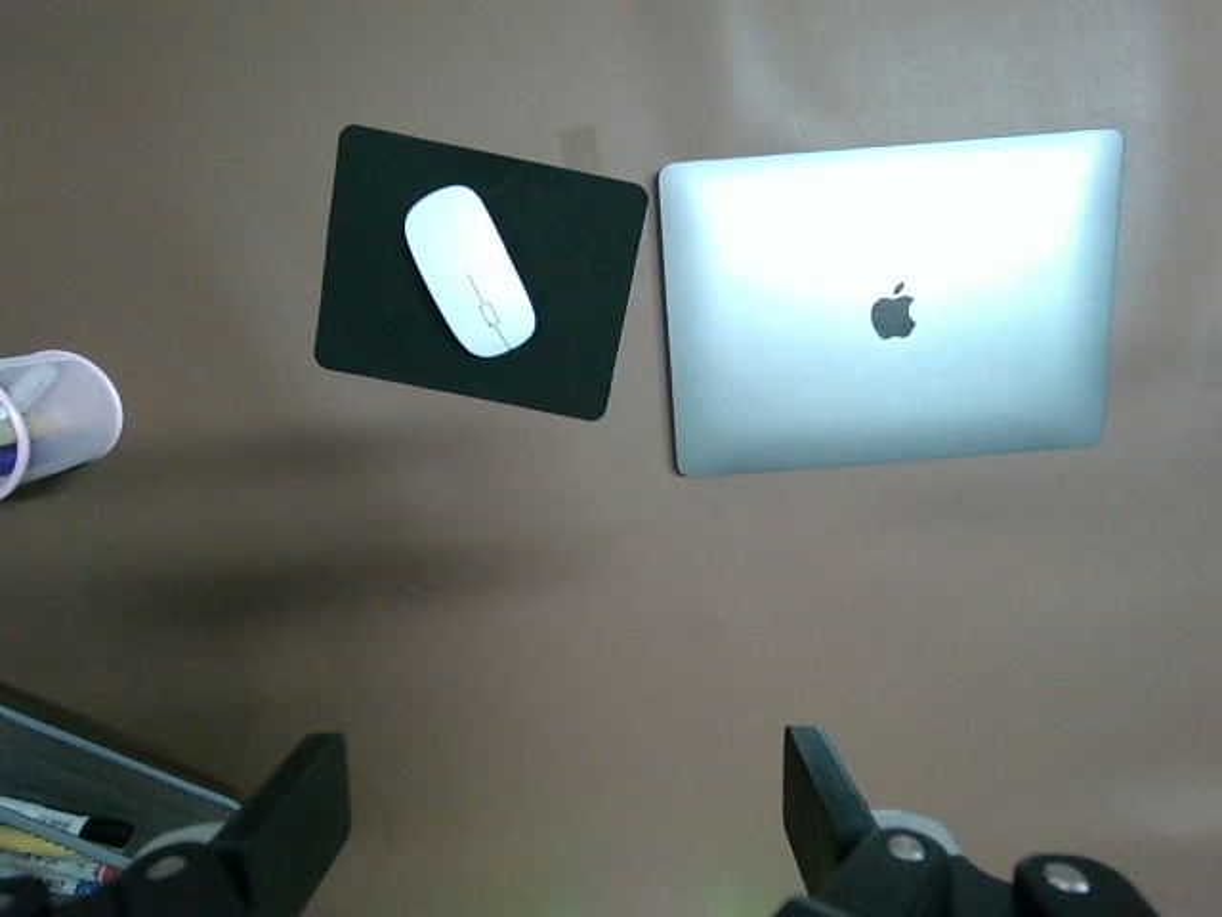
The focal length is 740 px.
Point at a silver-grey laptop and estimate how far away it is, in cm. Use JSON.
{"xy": [892, 304], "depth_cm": 49.9}
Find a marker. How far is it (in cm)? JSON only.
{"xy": [111, 831], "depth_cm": 55.5}
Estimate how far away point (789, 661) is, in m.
0.568
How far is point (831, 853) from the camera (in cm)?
11.5
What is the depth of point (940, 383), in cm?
51.2
